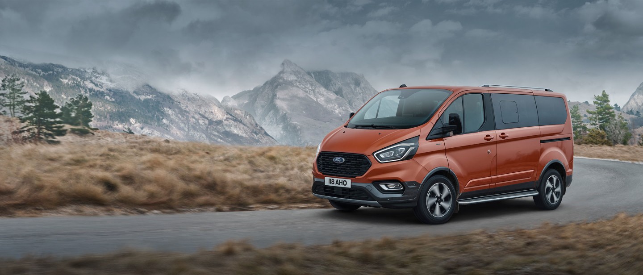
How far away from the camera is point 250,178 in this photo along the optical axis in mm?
11195

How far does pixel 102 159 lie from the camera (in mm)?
11484

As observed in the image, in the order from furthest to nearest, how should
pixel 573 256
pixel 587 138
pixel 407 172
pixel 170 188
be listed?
pixel 587 138 → pixel 170 188 → pixel 407 172 → pixel 573 256

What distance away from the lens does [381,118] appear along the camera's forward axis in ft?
29.2

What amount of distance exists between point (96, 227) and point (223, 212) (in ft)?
7.85

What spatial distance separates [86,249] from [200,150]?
989cm

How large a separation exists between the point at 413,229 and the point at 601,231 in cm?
238

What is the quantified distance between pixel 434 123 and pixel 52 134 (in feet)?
229

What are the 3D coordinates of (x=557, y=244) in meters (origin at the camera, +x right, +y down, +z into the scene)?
(2.56, 1.16, 5.85)

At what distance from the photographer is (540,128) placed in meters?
9.91

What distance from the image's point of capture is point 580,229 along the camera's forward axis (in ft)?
23.1

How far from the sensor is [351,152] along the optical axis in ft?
26.1

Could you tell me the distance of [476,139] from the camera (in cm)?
864

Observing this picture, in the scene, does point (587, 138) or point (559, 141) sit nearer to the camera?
point (559, 141)

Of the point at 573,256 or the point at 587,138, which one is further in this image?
the point at 587,138

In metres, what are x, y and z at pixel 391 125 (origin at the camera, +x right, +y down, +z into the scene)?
(1.09, -0.18, 8.42)

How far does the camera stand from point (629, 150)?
112ft

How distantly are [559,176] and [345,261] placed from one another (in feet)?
22.9

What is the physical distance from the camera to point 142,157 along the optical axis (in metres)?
11.7

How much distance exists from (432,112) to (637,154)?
28021 millimetres

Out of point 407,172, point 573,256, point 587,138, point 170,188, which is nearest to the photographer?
point 573,256

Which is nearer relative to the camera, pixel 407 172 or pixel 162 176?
pixel 407 172

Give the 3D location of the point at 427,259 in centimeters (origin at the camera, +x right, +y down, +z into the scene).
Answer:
(99, 114, 505)
